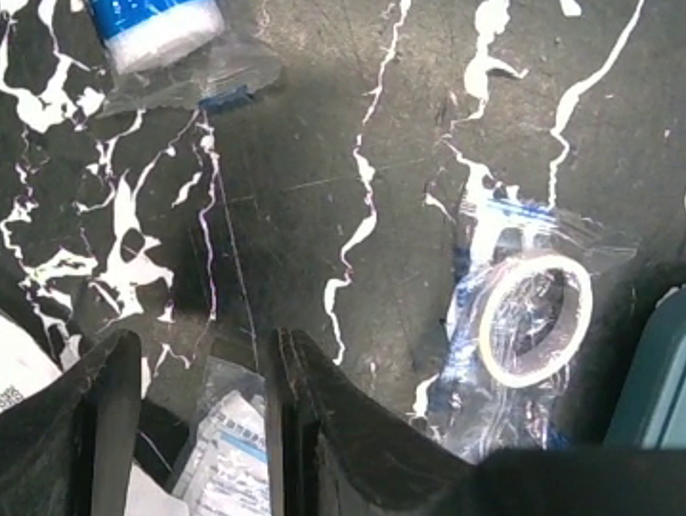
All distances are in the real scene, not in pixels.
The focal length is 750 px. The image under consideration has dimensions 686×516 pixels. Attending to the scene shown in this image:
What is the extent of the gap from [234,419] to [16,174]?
0.302ft

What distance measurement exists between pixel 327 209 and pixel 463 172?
0.125ft

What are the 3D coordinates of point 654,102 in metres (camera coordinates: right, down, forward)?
(0.082, -0.041, 0.211)

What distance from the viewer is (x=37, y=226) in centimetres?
20.5

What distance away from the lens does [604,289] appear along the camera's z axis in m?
0.221

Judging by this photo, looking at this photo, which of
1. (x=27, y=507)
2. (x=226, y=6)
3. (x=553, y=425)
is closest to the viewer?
(x=27, y=507)

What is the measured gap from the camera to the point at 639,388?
0.212 m

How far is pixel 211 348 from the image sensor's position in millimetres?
216

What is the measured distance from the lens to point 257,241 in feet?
0.691

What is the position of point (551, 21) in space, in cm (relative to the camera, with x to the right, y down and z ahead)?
(5.4, -6.2, 20.5)

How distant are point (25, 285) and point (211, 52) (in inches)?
3.36

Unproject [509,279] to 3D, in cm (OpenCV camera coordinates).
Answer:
(4.3, 0.6, 20.7)

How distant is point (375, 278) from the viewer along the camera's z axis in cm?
21.5

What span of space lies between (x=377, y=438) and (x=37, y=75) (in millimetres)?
155

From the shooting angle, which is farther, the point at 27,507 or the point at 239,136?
the point at 239,136

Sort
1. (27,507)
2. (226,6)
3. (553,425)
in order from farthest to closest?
(553,425) > (226,6) > (27,507)

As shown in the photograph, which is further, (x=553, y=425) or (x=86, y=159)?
(x=553, y=425)

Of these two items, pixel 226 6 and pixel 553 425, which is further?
pixel 553 425

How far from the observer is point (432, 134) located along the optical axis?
0.683ft

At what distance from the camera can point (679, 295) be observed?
0.215 meters

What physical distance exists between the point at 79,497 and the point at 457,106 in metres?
0.153

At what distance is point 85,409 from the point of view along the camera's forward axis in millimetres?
94
